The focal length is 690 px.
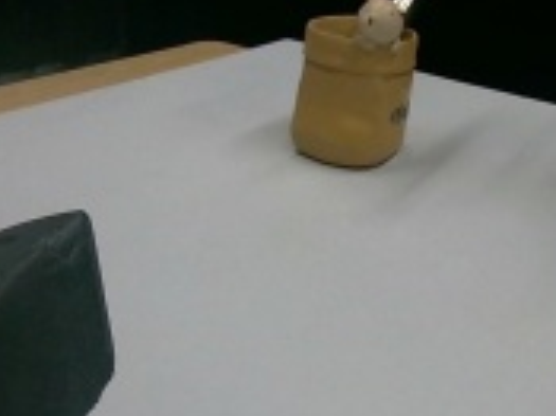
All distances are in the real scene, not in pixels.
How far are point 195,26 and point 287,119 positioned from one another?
966mm

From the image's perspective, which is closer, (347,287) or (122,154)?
(347,287)

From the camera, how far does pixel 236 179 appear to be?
42.2 cm

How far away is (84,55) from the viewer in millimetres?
2835

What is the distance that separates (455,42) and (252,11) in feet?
1.49

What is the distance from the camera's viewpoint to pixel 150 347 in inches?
10.83

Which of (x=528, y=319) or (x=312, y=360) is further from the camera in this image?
(x=528, y=319)

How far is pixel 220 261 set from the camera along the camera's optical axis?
334 millimetres

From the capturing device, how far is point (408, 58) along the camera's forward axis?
0.43 metres

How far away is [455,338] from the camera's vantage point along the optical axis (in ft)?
0.93

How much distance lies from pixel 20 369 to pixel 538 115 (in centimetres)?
57.4

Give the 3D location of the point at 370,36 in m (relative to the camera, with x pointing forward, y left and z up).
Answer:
(0.399, -0.054, 0.097)

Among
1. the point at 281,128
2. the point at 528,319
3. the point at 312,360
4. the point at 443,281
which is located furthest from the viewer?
the point at 281,128

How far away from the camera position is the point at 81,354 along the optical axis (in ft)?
0.27

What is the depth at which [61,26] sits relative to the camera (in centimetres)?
271.2

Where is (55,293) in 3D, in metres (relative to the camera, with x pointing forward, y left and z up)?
(0.078, 0.023, -0.009)

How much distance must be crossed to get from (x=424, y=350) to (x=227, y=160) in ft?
0.69

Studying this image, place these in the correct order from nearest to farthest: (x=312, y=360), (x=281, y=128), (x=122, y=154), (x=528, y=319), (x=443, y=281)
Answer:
(x=312, y=360) < (x=528, y=319) < (x=443, y=281) < (x=122, y=154) < (x=281, y=128)

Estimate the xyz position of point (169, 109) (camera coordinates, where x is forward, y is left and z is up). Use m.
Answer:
(0.529, 0.075, 0.070)

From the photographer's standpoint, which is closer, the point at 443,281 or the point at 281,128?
the point at 443,281

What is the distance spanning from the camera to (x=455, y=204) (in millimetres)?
404

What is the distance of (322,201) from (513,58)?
2.012ft

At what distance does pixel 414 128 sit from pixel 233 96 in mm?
146
